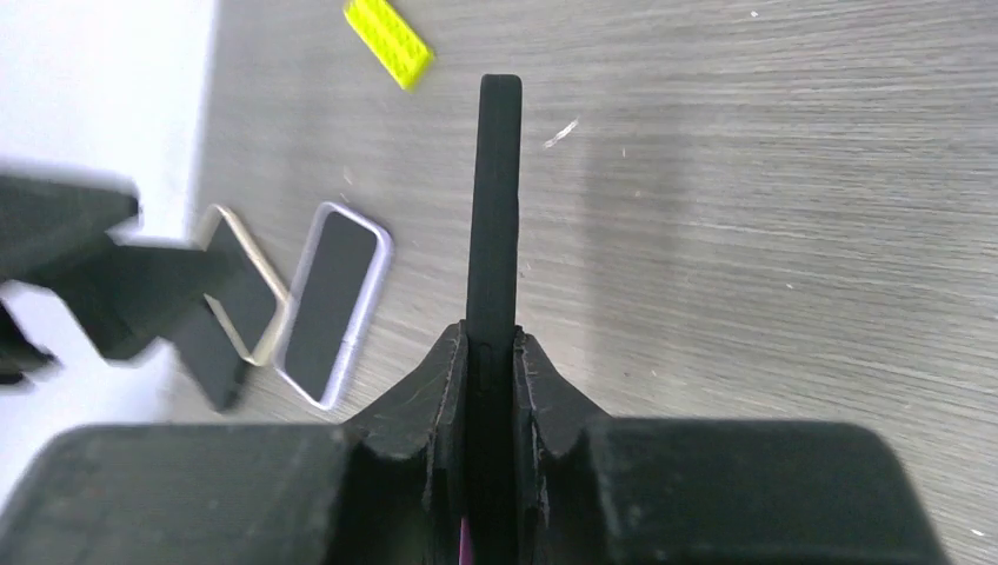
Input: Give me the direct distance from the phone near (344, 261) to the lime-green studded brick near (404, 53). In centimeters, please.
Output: around 15.8 centimeters
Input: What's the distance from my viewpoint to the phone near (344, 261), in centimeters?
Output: around 38.5 centimeters
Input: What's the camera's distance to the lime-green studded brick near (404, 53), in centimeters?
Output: around 36.3 centimeters
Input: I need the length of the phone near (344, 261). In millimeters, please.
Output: around 153 millimeters
